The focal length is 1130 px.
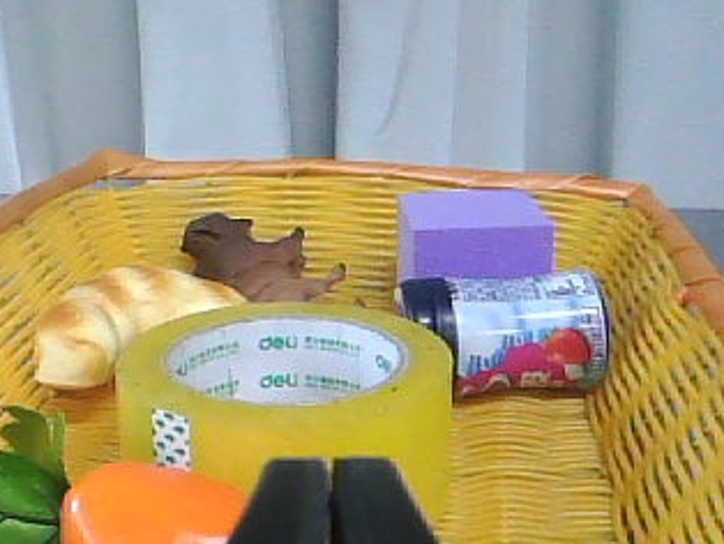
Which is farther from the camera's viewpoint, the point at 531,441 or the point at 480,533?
the point at 531,441

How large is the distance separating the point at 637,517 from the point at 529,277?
127 millimetres

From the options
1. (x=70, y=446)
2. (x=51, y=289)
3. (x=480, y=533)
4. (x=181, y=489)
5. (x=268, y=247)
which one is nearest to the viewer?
(x=181, y=489)

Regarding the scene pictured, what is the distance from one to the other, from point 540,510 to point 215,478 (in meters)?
0.111

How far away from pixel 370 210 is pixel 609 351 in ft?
0.521

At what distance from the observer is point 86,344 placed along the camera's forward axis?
1.321 feet

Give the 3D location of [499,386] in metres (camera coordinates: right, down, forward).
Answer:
(0.053, 0.044, 0.438)

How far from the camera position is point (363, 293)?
0.536 meters

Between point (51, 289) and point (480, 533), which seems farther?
point (51, 289)

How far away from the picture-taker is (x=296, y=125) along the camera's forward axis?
2.429ft

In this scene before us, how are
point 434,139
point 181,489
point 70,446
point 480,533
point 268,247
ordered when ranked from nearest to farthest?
point 181,489 → point 480,533 → point 70,446 → point 268,247 → point 434,139

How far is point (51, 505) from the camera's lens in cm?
31.7

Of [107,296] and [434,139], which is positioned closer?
[107,296]

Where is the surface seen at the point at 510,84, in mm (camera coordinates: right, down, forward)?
(92, -117, 708)

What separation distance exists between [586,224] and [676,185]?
0.701 ft

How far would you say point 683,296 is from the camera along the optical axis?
41.7 centimetres

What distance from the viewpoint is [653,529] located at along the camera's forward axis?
0.330 m

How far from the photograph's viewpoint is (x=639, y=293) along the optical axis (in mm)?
461

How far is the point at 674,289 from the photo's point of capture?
43.0 centimetres

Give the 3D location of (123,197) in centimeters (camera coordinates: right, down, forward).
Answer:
(-11.7, -3.7, 55.3)

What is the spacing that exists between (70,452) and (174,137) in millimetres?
372

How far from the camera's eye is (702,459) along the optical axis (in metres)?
0.327

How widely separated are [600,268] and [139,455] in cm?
26.8
